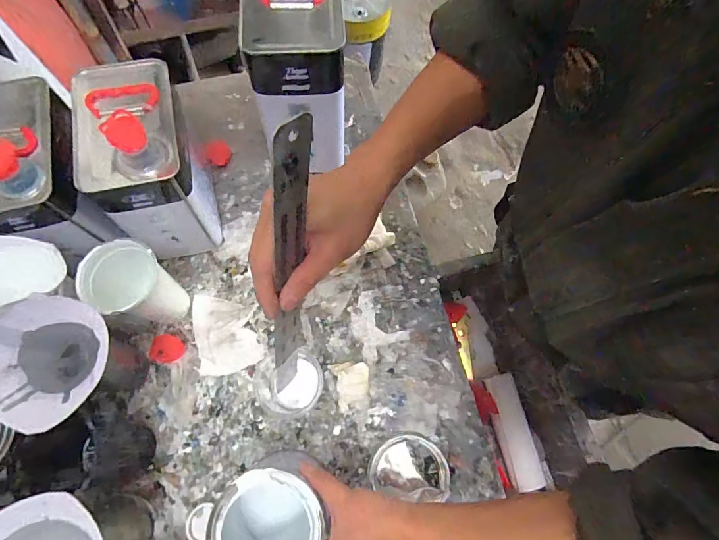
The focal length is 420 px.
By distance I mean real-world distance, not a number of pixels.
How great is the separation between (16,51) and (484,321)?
81.8 centimetres

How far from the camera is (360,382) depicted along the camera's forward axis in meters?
0.503

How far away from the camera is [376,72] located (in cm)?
171.2

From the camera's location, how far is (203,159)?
65.3cm

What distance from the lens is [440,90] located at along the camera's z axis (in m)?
0.344

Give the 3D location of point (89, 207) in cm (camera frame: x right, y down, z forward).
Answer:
(-31.3, -7.3, 48.2)

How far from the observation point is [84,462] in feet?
1.459

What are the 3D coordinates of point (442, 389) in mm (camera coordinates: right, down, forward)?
(110, 159, 554)

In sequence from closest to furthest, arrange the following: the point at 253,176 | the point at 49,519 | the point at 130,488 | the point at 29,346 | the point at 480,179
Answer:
the point at 49,519 → the point at 29,346 → the point at 130,488 → the point at 253,176 → the point at 480,179

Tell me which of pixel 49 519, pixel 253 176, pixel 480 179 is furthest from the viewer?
pixel 480 179

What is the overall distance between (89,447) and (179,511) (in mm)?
132

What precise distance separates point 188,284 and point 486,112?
0.450 m

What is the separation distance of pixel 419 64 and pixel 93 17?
1327mm

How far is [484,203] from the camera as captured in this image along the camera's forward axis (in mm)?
1661

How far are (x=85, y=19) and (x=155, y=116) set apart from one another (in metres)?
0.601

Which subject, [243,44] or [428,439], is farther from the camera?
[428,439]

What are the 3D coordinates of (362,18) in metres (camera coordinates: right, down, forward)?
(0.010, -0.883, 1.462)

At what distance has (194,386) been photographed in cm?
54.8

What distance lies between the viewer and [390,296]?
1.959 feet

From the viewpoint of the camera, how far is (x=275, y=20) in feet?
1.434

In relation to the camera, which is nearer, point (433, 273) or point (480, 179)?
point (433, 273)

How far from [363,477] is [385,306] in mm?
221

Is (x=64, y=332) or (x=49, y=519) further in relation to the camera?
(x=64, y=332)
